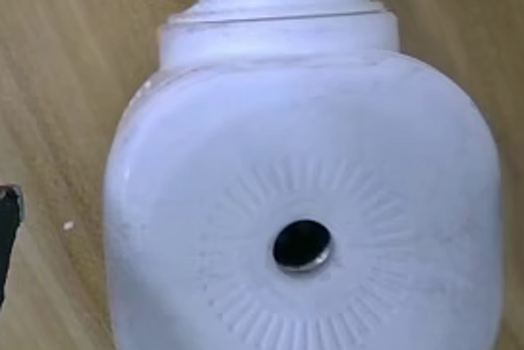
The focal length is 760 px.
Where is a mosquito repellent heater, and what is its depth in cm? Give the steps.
Position in the image: (298, 242)
Edges: (117, 138), (484, 125)
Size in pixels = √((484 - 117)² + (138 - 125)²) = 367 px
Actual size ≈ 4.5 cm
Distance from the camera = focal length · actual size / size in pixels = 760 · 4.5 / 367 = 9.3 cm
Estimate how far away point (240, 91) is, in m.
0.09
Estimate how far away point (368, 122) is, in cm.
8.8
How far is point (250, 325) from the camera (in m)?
0.09
